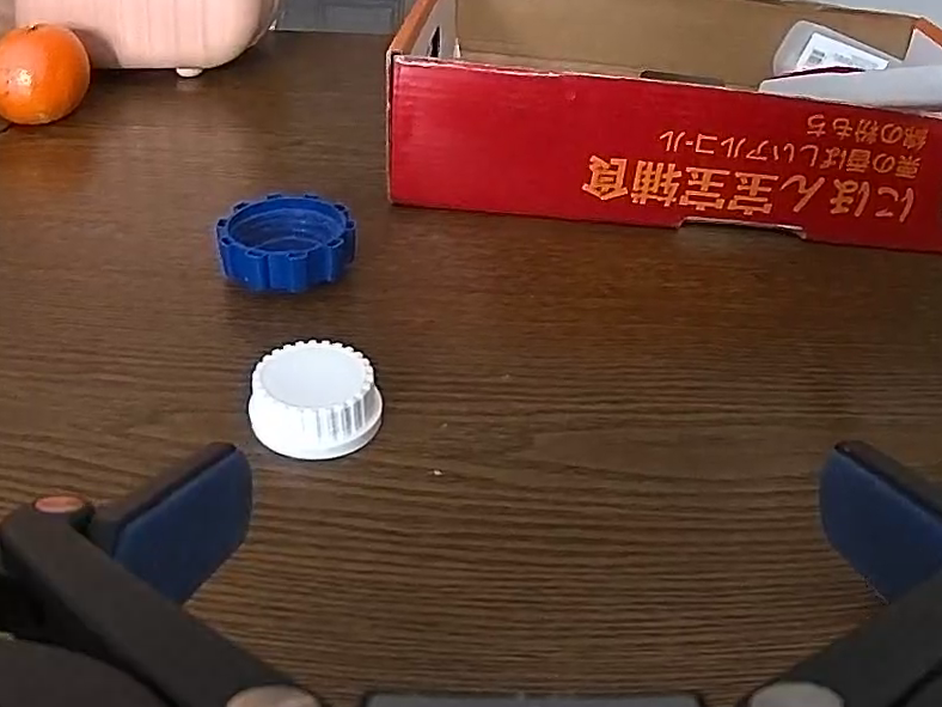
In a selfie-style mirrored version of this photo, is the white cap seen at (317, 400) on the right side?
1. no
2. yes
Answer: 2
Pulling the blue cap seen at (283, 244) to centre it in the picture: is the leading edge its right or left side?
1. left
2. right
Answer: 2
